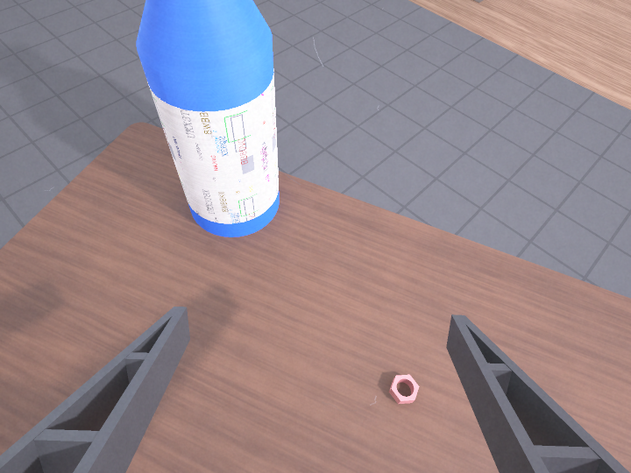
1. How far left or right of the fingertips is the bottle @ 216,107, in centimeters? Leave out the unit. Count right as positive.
-4.7
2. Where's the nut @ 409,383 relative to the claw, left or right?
right
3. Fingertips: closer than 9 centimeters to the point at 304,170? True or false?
false
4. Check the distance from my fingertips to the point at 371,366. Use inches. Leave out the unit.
4.0
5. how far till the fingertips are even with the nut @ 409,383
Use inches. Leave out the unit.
2.3
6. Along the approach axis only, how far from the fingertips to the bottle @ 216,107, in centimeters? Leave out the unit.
7.6
